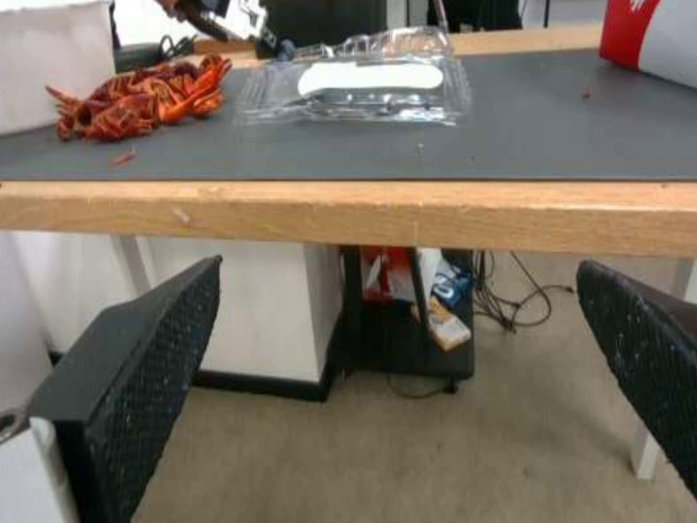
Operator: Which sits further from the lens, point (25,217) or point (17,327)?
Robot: point (17,327)
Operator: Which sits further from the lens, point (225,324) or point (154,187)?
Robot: point (225,324)
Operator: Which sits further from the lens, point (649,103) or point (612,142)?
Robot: point (649,103)
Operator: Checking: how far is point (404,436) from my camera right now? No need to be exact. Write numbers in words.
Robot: one thousand one hundred forty-three millimetres
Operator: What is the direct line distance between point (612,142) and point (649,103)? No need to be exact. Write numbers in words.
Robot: ninety-eight millimetres
